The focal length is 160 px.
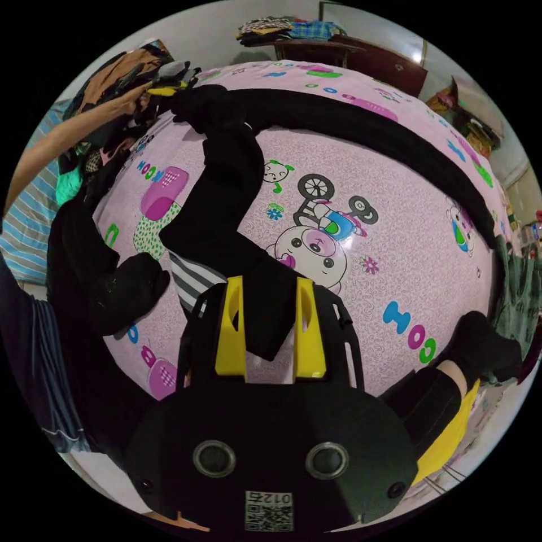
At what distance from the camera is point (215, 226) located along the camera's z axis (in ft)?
0.688

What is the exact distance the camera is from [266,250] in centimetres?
20.0

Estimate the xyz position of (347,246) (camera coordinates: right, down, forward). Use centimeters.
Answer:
(9.6, -3.6, 18.4)

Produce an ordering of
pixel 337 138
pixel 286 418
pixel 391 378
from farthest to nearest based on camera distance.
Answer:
pixel 337 138
pixel 391 378
pixel 286 418

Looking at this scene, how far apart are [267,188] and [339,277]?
0.522ft

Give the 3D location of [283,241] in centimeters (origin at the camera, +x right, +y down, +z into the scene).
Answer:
(1.6, -4.3, 19.9)

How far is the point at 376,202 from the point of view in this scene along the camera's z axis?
183mm

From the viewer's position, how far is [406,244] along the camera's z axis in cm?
17.1

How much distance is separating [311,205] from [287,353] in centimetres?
19.4

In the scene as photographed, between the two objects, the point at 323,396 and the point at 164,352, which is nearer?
the point at 323,396

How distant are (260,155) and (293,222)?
13.0 centimetres

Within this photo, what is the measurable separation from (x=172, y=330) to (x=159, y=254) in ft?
0.412

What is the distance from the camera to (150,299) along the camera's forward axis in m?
0.198

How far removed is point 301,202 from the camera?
201 millimetres

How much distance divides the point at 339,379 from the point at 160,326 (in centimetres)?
26.9

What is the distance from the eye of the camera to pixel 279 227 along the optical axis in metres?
0.202

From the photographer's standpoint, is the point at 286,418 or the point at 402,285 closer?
the point at 286,418

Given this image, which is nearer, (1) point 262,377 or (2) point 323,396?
(2) point 323,396

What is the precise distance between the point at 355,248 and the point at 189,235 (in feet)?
0.753

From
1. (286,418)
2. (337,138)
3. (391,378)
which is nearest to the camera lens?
(286,418)

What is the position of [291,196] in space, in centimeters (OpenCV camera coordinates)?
(2.8, -10.9, 20.5)

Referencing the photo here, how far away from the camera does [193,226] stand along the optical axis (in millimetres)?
214

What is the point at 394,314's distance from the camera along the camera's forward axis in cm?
16.5
